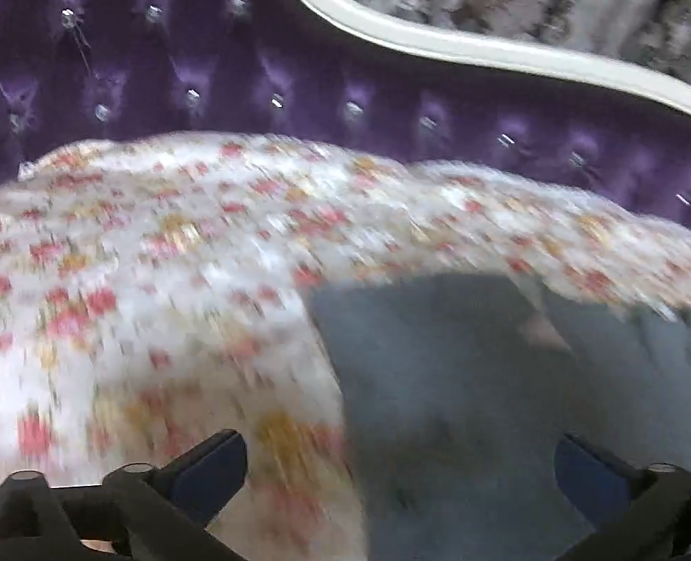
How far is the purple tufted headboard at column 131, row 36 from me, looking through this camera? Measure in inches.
Roughly 19.3 in from the viewpoint.
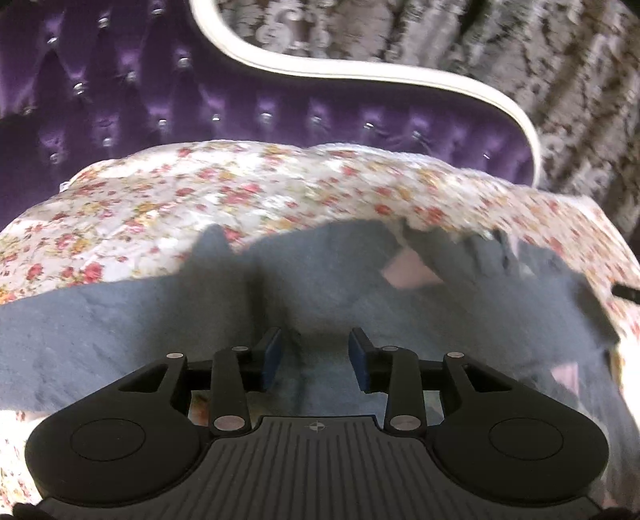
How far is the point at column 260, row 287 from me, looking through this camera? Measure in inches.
Roughly 8.4 in from the viewpoint.
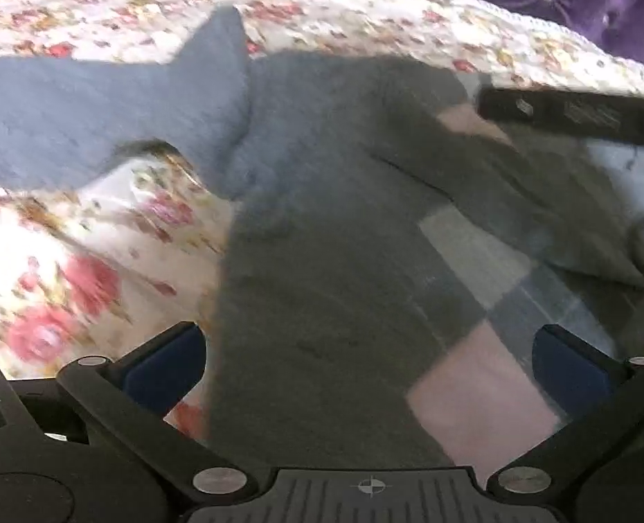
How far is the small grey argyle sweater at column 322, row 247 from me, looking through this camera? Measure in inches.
Roughly 9.0 in from the viewpoint.
